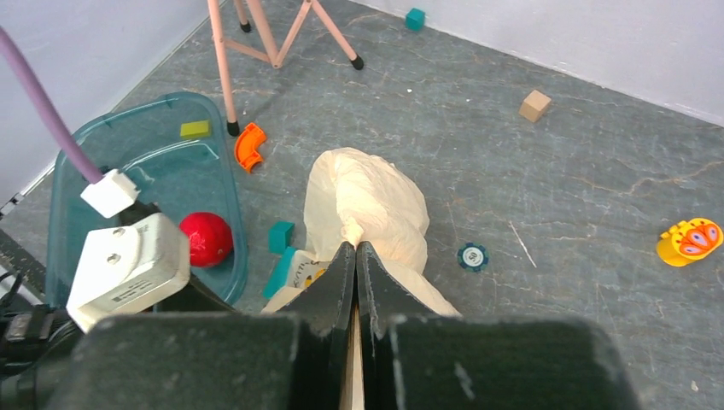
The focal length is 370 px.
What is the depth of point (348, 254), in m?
0.126
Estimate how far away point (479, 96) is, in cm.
60.3
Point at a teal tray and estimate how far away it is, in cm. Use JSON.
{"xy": [177, 168], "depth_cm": 60.6}
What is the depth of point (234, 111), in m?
0.594
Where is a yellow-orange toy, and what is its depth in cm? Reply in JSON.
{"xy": [692, 238], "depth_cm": 44.2}
